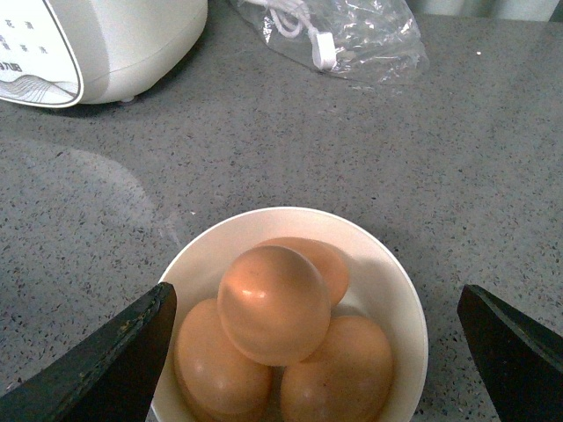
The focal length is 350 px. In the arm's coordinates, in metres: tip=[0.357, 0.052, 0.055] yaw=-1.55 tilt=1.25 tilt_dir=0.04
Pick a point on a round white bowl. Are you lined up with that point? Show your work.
Round white bowl: pixel (382, 294)
Spot straight below the gripper: (309, 330)
Error right in the picture: about 0.036 m
Error up in the picture: about 0.032 m
Picture right, in the arm's axes = (cos(yaw), sin(yaw)) = (cos(-1.55), sin(-1.55)) = (0.021, -1.000)
Picture up, in the arm's axes = (-sin(yaw), cos(yaw)) = (1.000, 0.021)
Move = error right * picture right + error up * picture up = 0.036 * (0.021, -1.000) + 0.032 * (1.000, 0.021) = (0.033, -0.035) m
New position = tip + move = (0.357, 0.052) + (0.033, -0.035) = (0.390, 0.017) m
Distance to move = sqrt(0.033^2 + (-0.035)^2) = 0.048 m
Lined up (within 0.02 m)? 0.048 >= 0.02, so no
